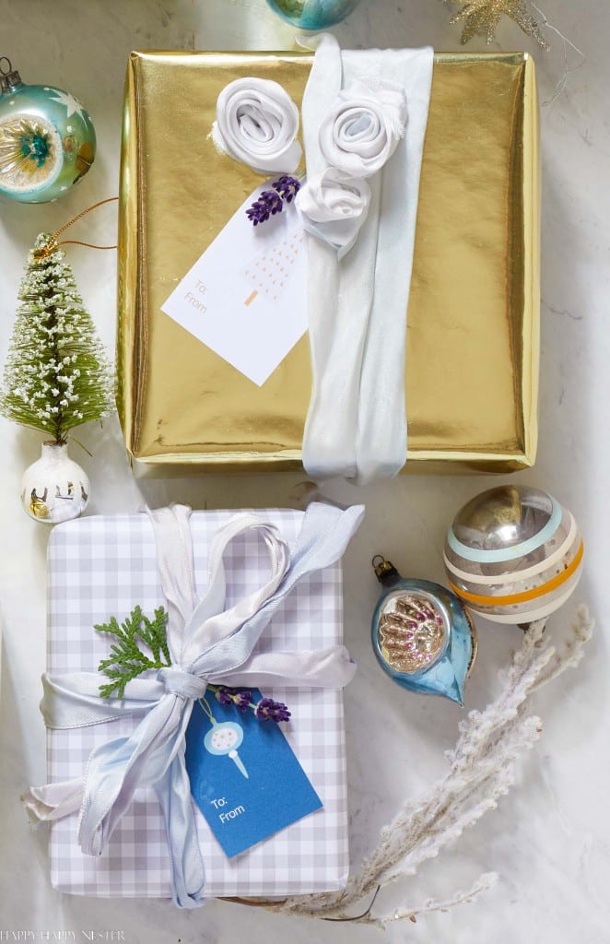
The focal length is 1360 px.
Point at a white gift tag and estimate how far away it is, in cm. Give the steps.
Pixel: (249, 291)
Edge pixels: (229, 361), (269, 184)
Apparent size = sqrt((269 - 229)^2 + (361 - 184)^2) = 181 px
Physical size ≈ 8.3 cm
Distance = focal length * physical size / apparent size = 1360 * 8.3 / 181 = 62.4 cm
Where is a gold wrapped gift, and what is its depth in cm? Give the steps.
Pixel: (443, 299)
Edge pixels: (120, 278), (536, 270)
Apparent size = sqrt((536 - 120)^2 + (278 - 270)^2) = 416 px
Physical size ≈ 19.1 cm
Distance = focal length * physical size / apparent size = 1360 * 19.1 / 416 = 62.4 cm
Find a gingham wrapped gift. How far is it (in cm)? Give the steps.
Pixel: (280, 638)
Edge pixels: (158, 896), (227, 513)
Apparent size = sqrt((227 - 158)^2 + (896 - 513)^2) = 389 px
Physical size ≈ 17.7 cm
Distance = focal length * physical size / apparent size = 1360 * 17.7 / 389 = 61.9 cm
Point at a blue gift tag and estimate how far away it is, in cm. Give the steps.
Pixel: (244, 775)
Edge pixels: (206, 694), (273, 833)
Apparent size = sqrt((273 - 206)^2 + (833 - 694)^2) = 154 px
Physical size ≈ 7.0 cm
Distance = focal length * physical size / apparent size = 1360 * 7.0 / 154 = 61.8 cm
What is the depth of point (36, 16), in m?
0.684
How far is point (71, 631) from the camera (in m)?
0.623
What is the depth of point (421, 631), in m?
0.653
